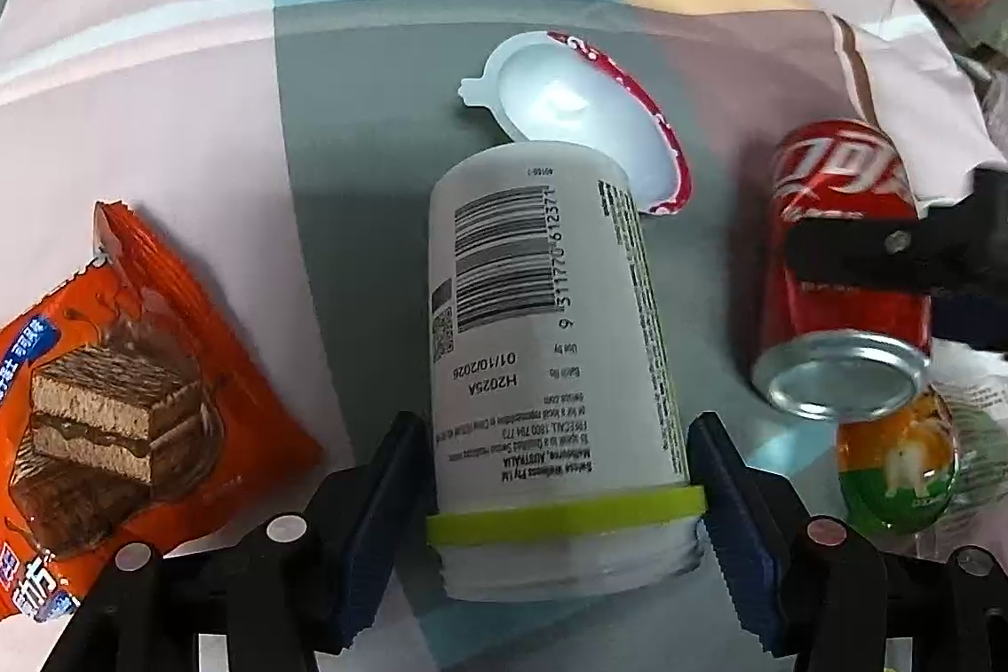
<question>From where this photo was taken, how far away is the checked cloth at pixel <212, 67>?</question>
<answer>14.3 centimeters, roughly.</answer>
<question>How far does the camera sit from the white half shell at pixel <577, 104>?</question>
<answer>Approximately 16.3 centimeters.</answer>
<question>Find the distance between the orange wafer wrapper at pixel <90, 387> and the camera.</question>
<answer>7.3 centimeters or so.</answer>
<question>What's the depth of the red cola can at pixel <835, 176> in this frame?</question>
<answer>Maybe 15.9 centimeters.</answer>
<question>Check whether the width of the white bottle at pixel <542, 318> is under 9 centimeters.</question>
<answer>yes</answer>
